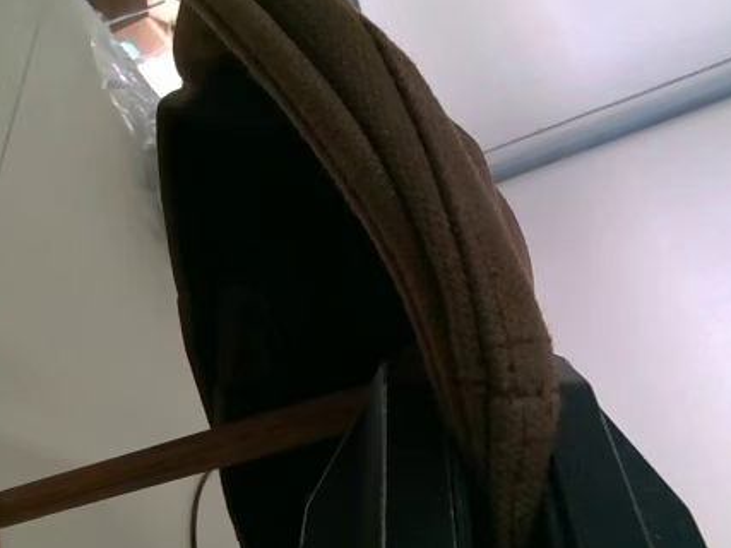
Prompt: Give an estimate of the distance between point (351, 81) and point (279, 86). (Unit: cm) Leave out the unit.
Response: 0.9

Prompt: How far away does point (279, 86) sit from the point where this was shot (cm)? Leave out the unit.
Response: 8.0

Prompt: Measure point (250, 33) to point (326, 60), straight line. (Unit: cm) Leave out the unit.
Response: 1.0

